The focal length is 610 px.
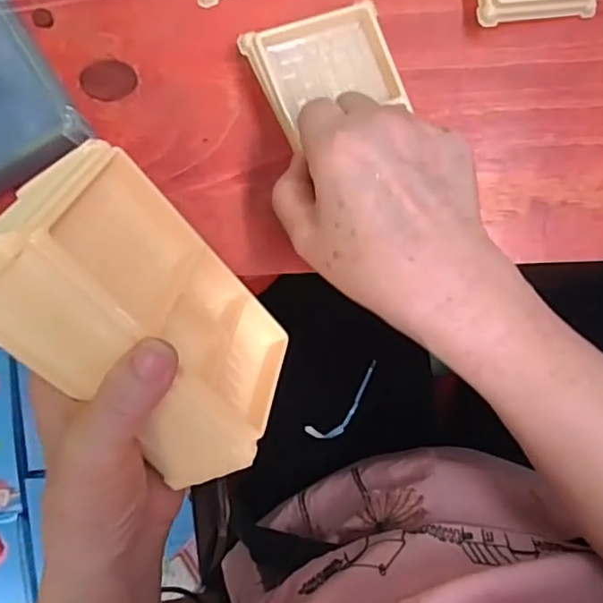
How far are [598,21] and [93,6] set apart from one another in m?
0.306

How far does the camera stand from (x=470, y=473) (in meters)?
0.390

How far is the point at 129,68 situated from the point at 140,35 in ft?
0.068

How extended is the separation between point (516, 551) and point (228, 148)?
288mm

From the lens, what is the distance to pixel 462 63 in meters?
0.368

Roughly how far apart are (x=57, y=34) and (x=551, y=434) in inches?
13.72

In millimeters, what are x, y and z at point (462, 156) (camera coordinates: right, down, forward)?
(76, -68, 276)

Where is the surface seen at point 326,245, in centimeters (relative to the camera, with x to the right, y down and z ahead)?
(1.3, -2.6, 27.5)

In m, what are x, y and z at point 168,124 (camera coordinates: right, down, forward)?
(-0.076, -0.105, 0.366)

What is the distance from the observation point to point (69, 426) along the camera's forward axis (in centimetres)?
26.5

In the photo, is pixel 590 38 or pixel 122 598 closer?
pixel 122 598

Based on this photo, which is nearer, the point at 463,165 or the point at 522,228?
the point at 463,165

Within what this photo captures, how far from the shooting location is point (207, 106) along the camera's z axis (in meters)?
0.366

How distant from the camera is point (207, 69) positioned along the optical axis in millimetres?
365

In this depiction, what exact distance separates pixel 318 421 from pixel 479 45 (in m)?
0.304

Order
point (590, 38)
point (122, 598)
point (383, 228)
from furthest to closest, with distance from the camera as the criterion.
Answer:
point (590, 38) → point (122, 598) → point (383, 228)

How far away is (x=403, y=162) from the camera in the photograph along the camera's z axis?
26.2 centimetres

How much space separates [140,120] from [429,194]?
0.627ft

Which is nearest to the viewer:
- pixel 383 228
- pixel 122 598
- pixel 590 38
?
pixel 383 228

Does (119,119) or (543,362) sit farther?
(119,119)

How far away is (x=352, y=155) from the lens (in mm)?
261

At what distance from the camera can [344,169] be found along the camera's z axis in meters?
0.261

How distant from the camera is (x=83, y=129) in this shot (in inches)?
13.24
